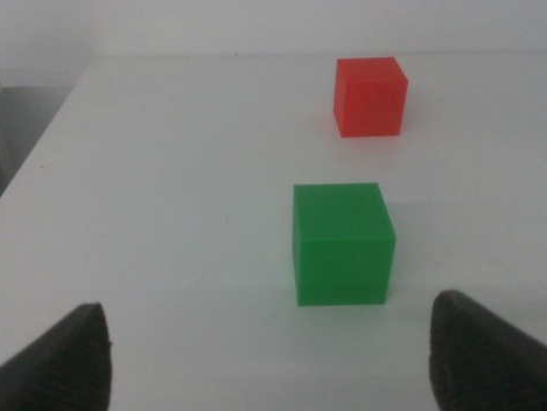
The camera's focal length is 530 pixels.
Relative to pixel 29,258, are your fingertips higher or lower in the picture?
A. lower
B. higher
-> A
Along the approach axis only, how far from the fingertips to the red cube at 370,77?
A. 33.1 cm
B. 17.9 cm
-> A
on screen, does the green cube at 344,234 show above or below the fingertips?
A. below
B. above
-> B
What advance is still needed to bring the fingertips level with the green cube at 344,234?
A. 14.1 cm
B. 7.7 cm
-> A
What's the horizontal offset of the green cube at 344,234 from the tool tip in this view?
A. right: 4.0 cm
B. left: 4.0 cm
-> A
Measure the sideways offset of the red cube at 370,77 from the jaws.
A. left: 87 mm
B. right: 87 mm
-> B
